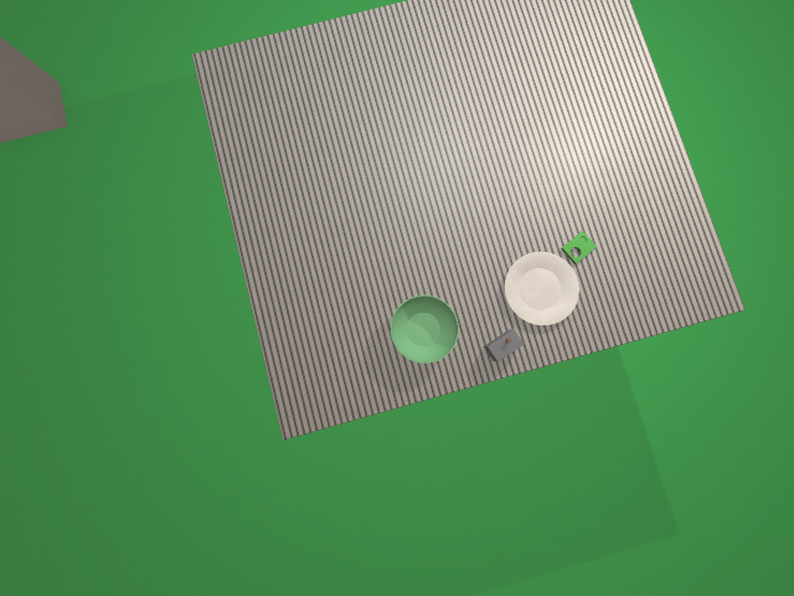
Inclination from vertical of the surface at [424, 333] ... 90 deg
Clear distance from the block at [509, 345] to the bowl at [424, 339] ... 0.084 metres
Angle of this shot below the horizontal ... 83 deg
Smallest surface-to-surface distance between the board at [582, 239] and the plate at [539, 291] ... 0.023 metres
